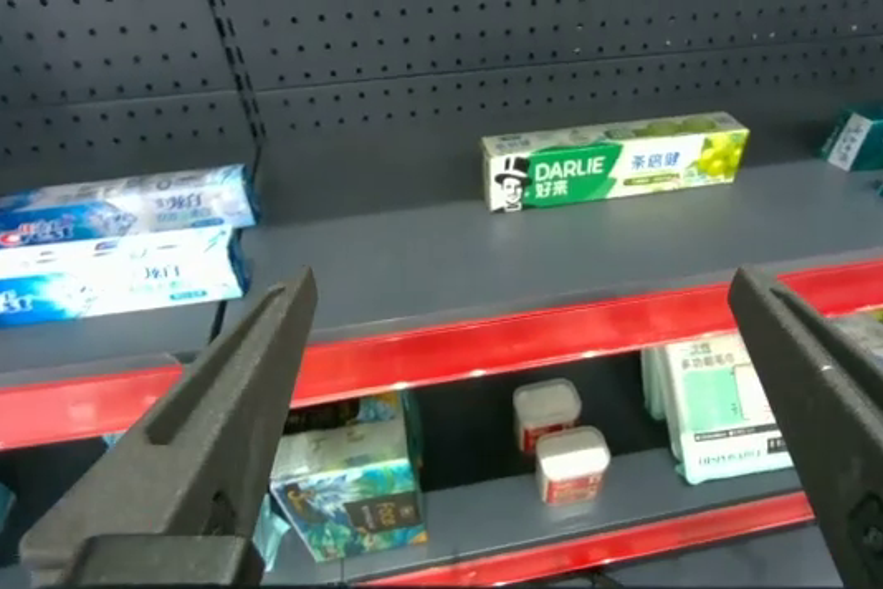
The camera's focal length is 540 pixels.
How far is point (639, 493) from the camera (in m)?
0.702
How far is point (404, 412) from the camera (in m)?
0.566
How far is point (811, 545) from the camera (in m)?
1.044
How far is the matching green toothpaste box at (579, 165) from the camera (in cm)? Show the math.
Actual size ≈ 22.1 cm
Opposite edges: (484, 175), (743, 148)
Size in the image = √((743 - 484)² + (175 - 148)²) = 260 px
Depth = focal length · actual size / size in the image = 540 · 22.1 / 260 = 45.9 cm
